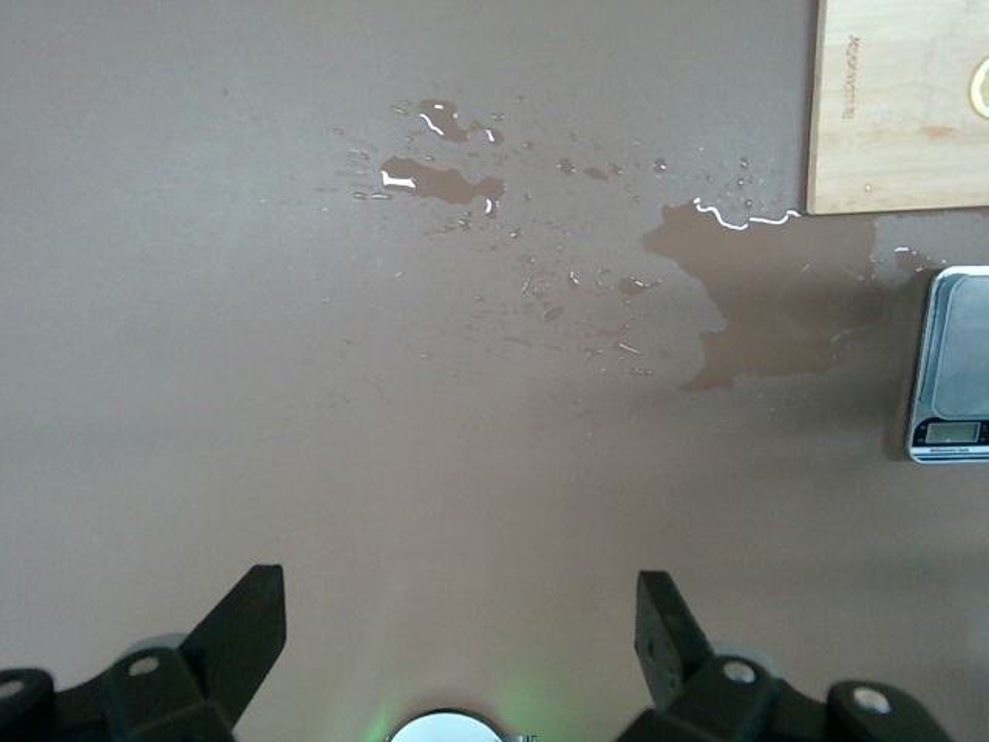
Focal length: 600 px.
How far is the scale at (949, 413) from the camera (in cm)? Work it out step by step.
Real size ≈ 20.1 cm
Edge pixels: (948, 269), (948, 461)
Size in the image = 461 − 269 = 192 px
Distance from the camera = focal length × real size ÷ size in the image = 600 × 20.1 ÷ 192 = 62.8 cm
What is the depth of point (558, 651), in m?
0.694
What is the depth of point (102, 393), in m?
0.611
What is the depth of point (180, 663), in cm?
10.5
